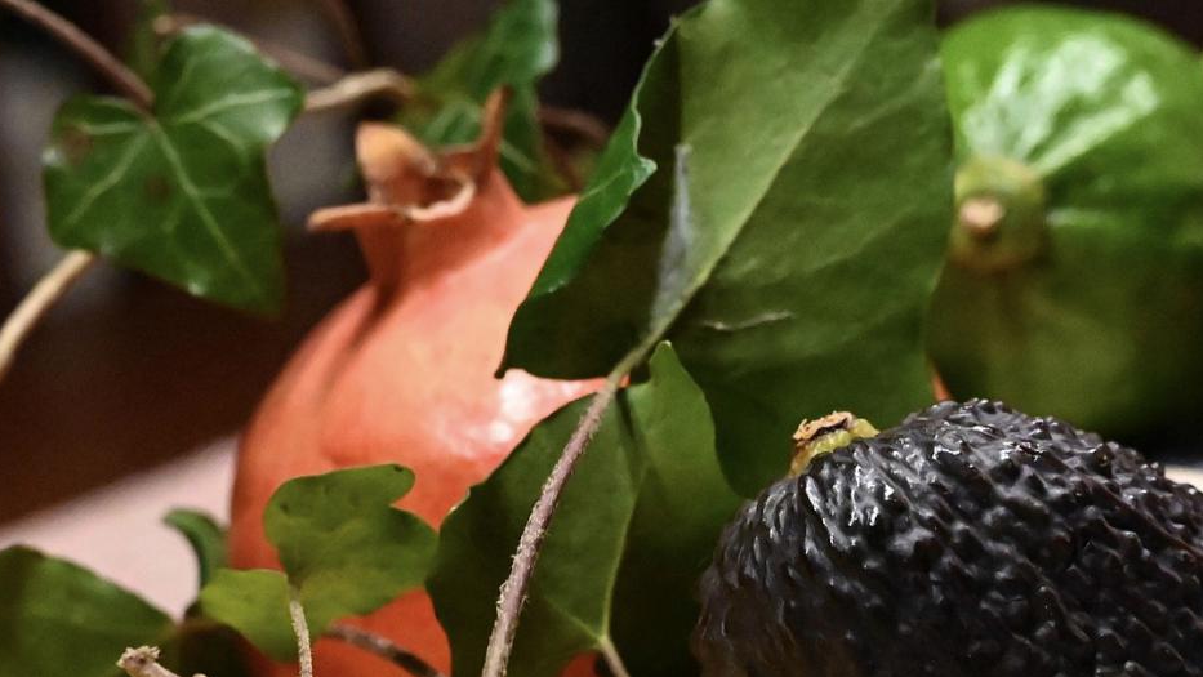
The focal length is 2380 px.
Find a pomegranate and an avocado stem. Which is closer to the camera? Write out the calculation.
Pomegranate: pixel (409, 379), depth ≈ 36.5 cm
Avocado stem: pixel (825, 436), depth ≈ 30.8 cm
Comparison: 30.8 < 36.5
Closer to the camera: avocado stem
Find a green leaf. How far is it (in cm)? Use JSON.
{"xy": [593, 546], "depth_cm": 32.0}
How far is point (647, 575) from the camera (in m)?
0.327
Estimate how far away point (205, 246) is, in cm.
40.3
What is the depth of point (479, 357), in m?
0.362
